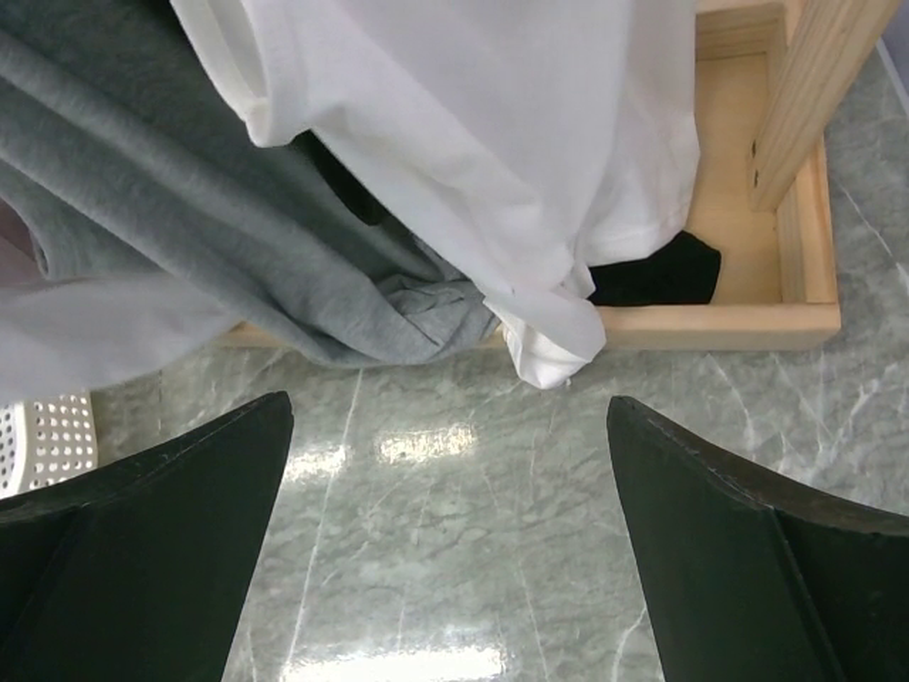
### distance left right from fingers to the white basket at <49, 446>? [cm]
30.3 left

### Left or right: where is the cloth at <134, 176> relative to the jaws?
left

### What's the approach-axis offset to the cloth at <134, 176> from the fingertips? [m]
0.112

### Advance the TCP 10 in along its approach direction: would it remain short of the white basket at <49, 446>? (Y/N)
N

